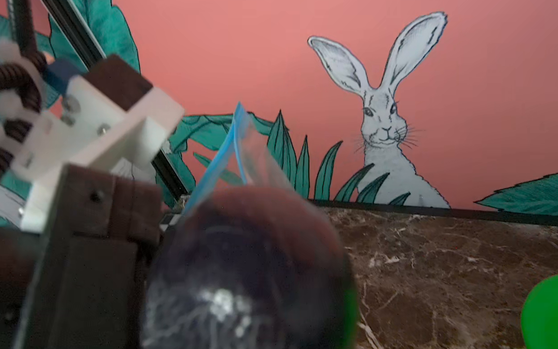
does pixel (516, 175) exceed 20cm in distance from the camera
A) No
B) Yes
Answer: B) Yes
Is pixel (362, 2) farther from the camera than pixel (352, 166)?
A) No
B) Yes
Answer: A) No
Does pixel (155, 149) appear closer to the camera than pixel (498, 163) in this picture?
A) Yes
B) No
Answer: A) Yes
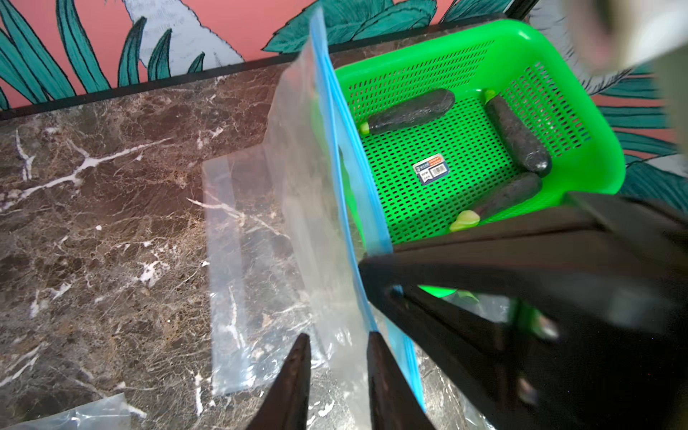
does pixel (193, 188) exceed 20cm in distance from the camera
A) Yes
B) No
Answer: A) Yes
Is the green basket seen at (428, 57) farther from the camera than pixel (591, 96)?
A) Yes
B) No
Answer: B) No
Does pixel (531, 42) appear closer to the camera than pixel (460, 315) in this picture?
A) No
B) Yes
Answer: A) No
